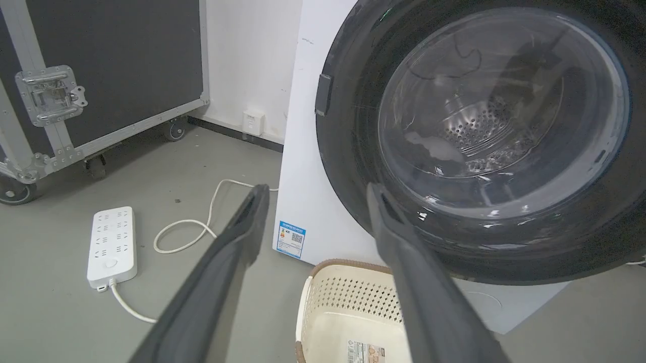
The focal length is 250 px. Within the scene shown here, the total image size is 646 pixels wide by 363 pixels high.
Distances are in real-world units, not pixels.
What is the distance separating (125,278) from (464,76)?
801mm

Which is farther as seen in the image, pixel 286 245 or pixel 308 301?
pixel 286 245

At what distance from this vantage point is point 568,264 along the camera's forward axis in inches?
14.26

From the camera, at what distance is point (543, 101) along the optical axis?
1.165 ft

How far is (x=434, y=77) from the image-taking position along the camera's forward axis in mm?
384

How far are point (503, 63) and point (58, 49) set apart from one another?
92.5 centimetres

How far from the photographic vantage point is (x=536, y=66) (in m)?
0.333

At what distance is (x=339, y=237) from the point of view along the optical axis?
0.570m

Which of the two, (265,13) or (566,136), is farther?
(265,13)

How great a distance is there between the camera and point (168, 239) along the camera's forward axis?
0.676m

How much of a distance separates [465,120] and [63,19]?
0.905 metres

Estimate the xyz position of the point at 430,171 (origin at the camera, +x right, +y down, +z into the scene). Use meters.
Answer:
(0.204, -0.008, 0.458)

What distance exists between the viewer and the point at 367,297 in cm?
56.0

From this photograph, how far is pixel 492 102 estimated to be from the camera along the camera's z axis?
381 mm

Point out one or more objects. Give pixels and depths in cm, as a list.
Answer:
- door [494,116]: 39.1 cm
- black wheeled flight case [100,65]: 66.0 cm

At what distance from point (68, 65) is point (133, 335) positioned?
658 mm

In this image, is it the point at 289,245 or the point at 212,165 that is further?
the point at 212,165

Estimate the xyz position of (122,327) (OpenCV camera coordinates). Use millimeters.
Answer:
(-401, 308, 479)
